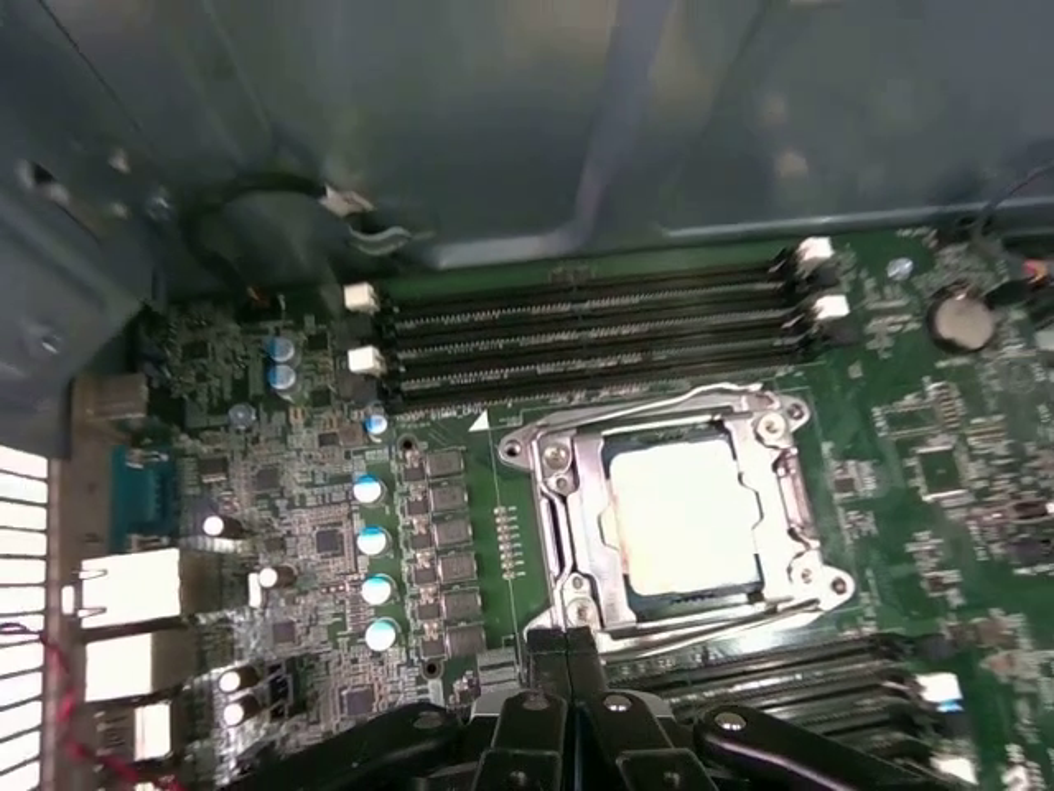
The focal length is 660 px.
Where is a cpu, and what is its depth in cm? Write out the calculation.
Pixel: (685, 516)
Edges: (675, 441), (692, 592)
Apparent size = √((692 - 675)² + (592 - 441)²) = 152 px
Physical size ≈ 4.5 cm
Depth = focal length · physical size / apparent size = 660 · 4.5 / 152 = 19.5 cm
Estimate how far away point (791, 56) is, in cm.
14.6
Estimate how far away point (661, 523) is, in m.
0.195
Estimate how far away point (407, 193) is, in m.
0.181
